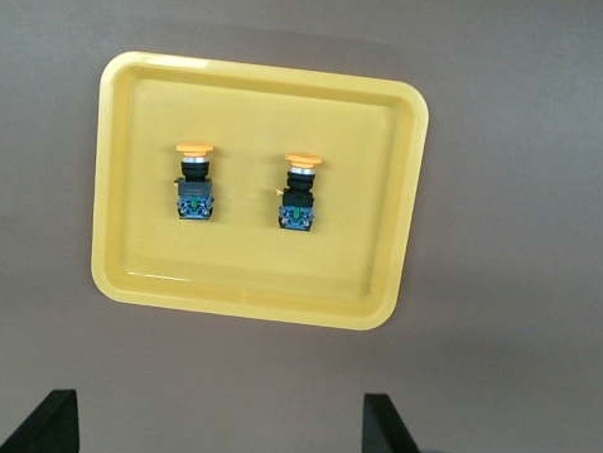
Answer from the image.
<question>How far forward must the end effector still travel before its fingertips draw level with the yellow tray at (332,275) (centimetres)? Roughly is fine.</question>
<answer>Around 39cm forward.</answer>
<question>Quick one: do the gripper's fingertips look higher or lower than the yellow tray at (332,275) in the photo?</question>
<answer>In the photo, the gripper's fingertips appear lower than the yellow tray at (332,275).</answer>
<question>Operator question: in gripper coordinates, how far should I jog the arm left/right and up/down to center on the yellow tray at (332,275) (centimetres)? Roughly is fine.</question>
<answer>Move 10cm to the right and 4cm down.</answer>
